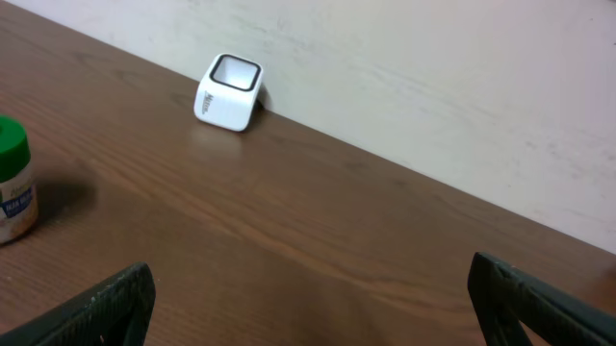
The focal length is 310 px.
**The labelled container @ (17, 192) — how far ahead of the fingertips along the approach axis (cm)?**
13.2 cm

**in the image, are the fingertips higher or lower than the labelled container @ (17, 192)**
lower

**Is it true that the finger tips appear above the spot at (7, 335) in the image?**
yes

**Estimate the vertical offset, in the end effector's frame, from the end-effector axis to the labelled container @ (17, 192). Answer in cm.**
4.0 cm down

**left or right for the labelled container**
left

